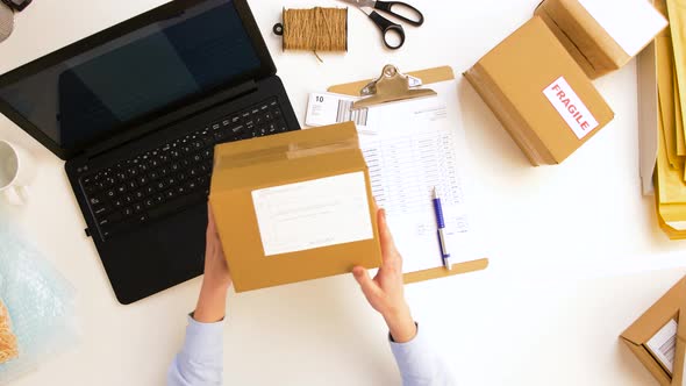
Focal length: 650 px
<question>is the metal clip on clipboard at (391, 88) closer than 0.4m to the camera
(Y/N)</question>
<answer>N</answer>
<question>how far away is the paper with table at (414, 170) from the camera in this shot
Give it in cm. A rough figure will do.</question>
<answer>Estimated at 102cm.</answer>
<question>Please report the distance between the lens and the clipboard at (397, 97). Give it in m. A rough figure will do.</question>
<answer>Its depth is about 1.02m.</answer>
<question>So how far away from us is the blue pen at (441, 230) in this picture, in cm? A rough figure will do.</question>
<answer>I'd say 101cm.</answer>
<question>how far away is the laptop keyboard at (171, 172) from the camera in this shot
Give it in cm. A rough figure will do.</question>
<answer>The laptop keyboard at (171, 172) sits about 99cm away.</answer>
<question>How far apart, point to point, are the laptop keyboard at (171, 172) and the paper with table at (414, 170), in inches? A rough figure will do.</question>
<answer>Around 15in.</answer>
